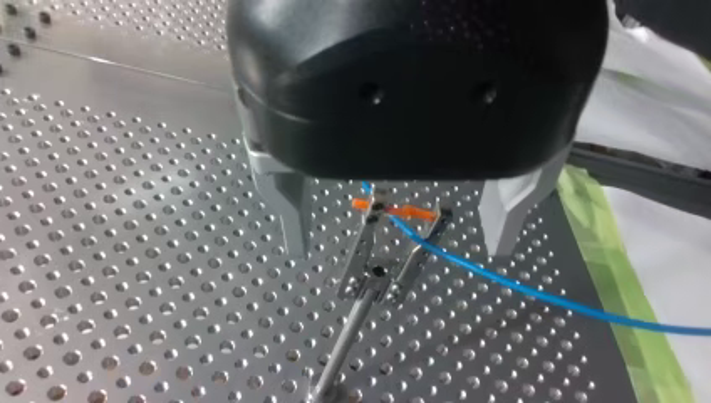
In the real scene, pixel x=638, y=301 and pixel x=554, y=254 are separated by 0.077 m, point to point.
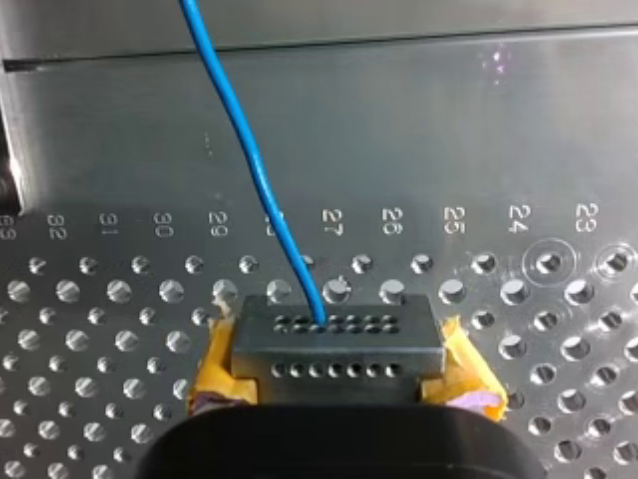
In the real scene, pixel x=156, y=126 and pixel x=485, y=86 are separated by 0.106 m, point to point.
